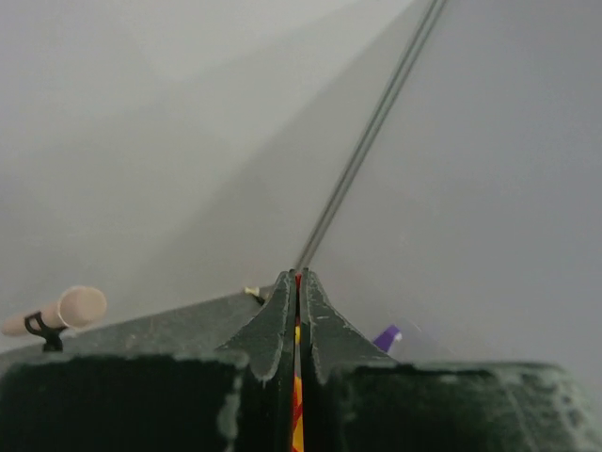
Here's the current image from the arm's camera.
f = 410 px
[request] Which has the larger depth value, the spot at (576, 56) or the spot at (16, 130)?
[reply] I think the spot at (576, 56).
[request] Find the depth of the spot at (324, 235). Measure in centimeters.
[reply] Estimated at 117.0 centimetres.
[request] Let me know the depth of the spot at (445, 119). Measure in centimeters.
[reply] The depth is 92.2 centimetres.
[request] Is it the spot at (91, 120) or the spot at (384, 269) that's closer to the camera?
[reply] The spot at (91, 120) is closer to the camera.
